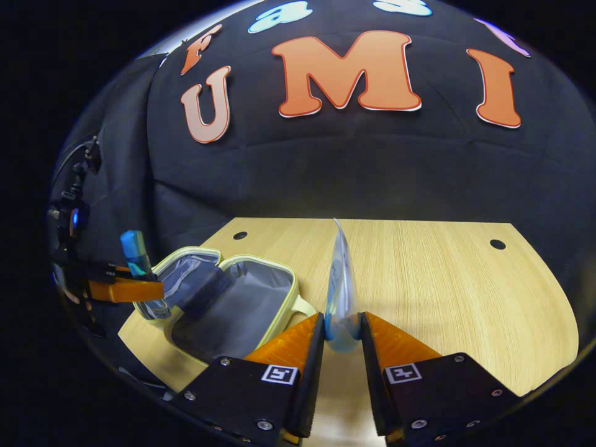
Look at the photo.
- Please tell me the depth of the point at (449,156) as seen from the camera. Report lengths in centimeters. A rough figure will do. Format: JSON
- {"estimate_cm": 40}
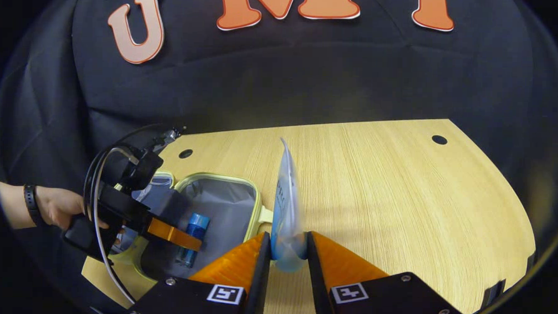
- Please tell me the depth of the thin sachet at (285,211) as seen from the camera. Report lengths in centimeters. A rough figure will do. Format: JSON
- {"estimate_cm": 13}
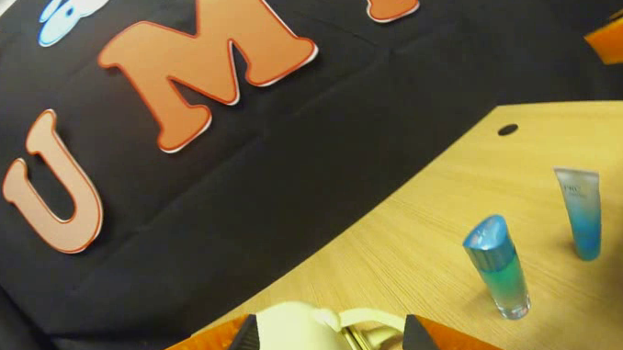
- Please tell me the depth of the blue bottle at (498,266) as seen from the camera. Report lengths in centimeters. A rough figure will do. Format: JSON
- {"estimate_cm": 22}
